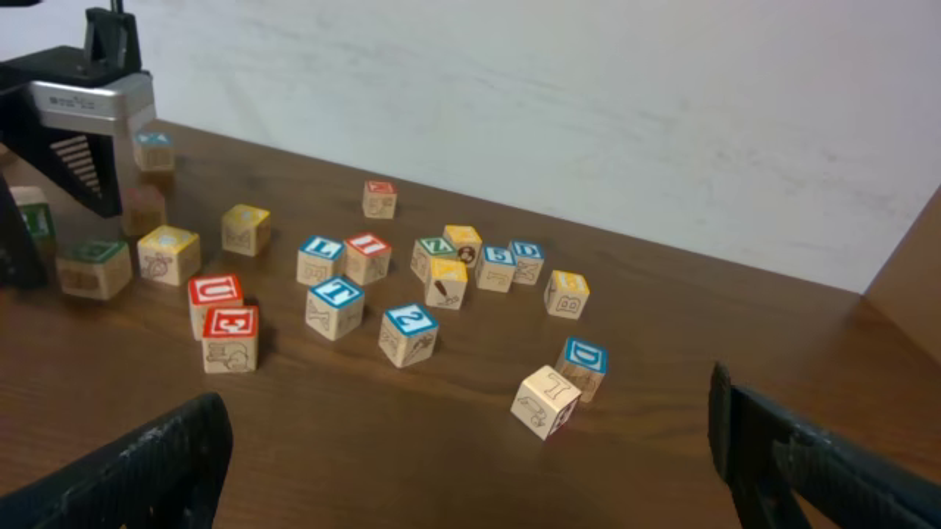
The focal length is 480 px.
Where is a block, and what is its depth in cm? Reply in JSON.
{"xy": [547, 396], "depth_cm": 30.7}
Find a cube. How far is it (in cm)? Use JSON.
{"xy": [168, 247], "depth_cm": 34.1}
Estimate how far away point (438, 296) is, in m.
0.405
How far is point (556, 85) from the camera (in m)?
0.554
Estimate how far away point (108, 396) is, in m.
0.267
